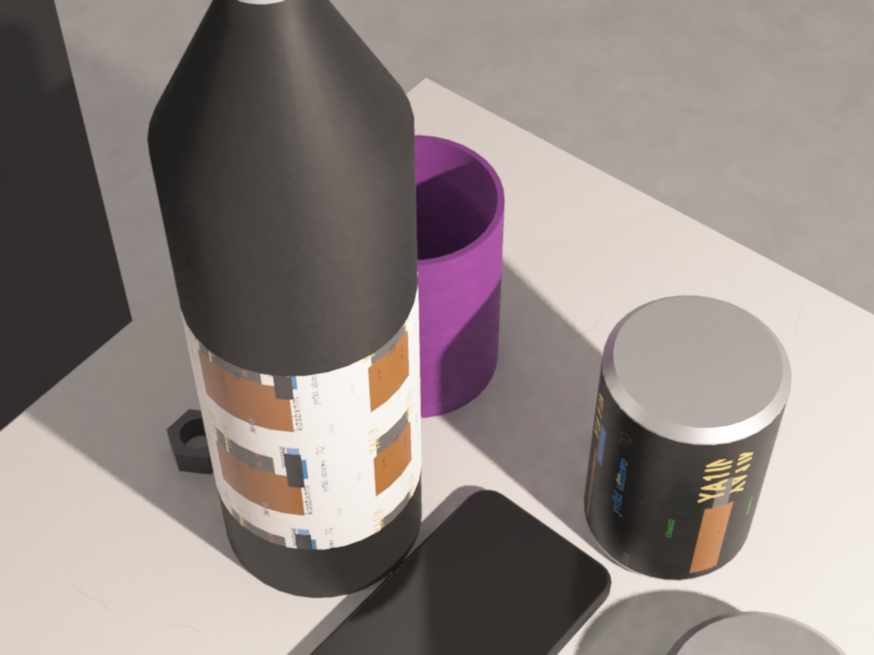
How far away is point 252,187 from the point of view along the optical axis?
471mm

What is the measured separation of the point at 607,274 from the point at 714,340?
0.17 meters

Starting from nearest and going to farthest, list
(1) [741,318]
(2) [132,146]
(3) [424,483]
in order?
(1) [741,318] → (3) [424,483] → (2) [132,146]

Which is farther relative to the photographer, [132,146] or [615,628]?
[132,146]

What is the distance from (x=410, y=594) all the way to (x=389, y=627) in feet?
0.06

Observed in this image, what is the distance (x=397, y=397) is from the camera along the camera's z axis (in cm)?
57.5

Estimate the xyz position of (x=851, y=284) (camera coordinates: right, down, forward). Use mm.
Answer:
(496, -52, 1826)

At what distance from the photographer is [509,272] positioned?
0.77 metres

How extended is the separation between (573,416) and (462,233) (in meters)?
0.10

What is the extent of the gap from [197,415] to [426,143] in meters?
0.16

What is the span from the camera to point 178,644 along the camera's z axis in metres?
0.64

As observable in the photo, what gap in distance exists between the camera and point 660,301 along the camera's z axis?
0.61 metres

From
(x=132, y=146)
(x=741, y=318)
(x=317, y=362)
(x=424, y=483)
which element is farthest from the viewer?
(x=132, y=146)

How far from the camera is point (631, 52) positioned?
2098mm

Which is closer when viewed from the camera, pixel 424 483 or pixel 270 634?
pixel 270 634

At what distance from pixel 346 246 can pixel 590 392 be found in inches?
10.25

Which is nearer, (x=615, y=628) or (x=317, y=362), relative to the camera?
(x=317, y=362)

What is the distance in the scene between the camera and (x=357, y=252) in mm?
497

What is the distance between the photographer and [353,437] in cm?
57.0

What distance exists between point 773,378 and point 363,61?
216mm

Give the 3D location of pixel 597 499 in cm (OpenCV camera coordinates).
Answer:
(6.8, 7.3, 64.6)

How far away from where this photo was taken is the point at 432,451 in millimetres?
703

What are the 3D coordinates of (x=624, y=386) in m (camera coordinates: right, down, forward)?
(0.072, 0.023, 0.588)
